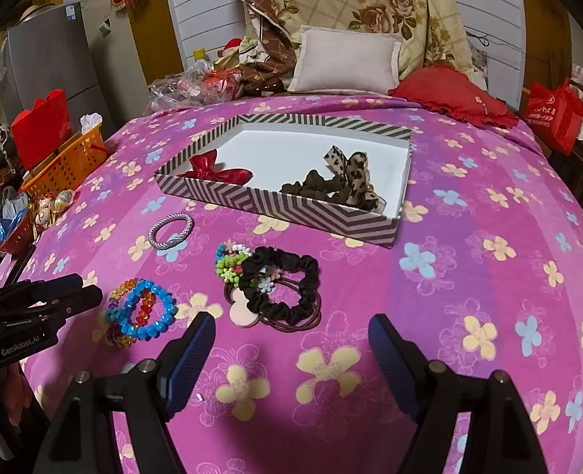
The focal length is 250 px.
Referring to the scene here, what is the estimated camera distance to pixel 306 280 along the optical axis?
0.188 meters

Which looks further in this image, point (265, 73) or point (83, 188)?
point (265, 73)

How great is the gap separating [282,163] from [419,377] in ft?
1.054

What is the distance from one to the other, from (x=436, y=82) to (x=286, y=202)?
26.66 inches

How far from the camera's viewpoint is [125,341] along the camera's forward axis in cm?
16.7

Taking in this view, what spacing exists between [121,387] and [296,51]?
44.54 inches

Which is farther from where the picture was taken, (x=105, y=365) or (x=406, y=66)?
(x=406, y=66)

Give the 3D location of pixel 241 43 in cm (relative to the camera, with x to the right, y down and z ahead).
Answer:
(-21.6, -85.9, 81.4)

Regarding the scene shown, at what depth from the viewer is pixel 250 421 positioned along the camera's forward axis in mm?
124

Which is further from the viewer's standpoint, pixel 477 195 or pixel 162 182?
pixel 162 182

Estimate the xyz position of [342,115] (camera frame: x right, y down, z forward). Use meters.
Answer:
(0.110, -0.264, 0.478)

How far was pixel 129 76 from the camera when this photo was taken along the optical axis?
113.4 cm

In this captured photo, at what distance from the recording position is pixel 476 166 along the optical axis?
0.307 m

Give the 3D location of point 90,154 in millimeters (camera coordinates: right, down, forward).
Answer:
(-582, -254, 506)

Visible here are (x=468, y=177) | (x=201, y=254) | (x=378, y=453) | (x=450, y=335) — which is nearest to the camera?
(x=378, y=453)

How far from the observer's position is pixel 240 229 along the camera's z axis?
25.5 cm

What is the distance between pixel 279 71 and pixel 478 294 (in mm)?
945

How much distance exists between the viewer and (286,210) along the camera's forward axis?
238mm

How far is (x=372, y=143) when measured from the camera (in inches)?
14.14

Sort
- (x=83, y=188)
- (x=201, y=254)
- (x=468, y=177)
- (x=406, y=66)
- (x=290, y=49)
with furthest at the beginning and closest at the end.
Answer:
(x=290, y=49), (x=406, y=66), (x=83, y=188), (x=468, y=177), (x=201, y=254)

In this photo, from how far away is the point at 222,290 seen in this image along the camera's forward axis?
20.2cm

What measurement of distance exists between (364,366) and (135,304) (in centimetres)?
21.1

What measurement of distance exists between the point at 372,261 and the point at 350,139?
24.9cm
